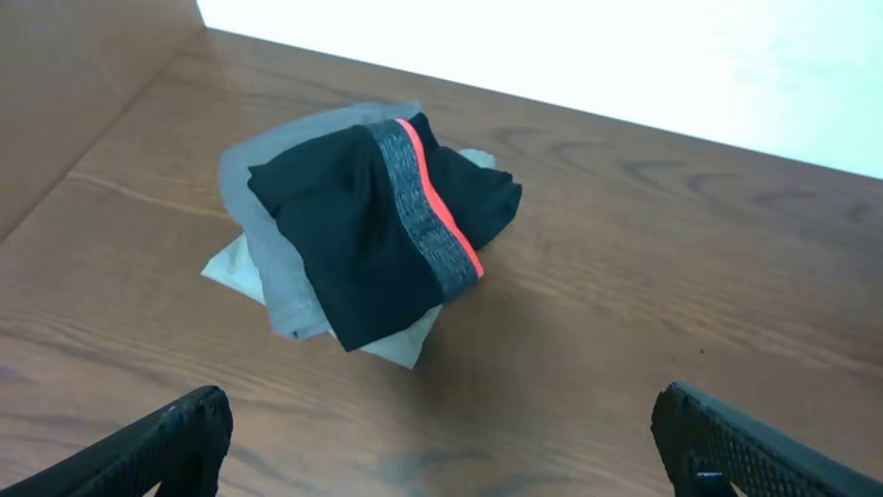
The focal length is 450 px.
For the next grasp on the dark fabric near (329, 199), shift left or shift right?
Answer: Left
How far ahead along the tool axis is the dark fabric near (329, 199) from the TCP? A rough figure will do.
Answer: 0.31m
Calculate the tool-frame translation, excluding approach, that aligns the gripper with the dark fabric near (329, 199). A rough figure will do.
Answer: Left by 0.10m, down by 0.06m
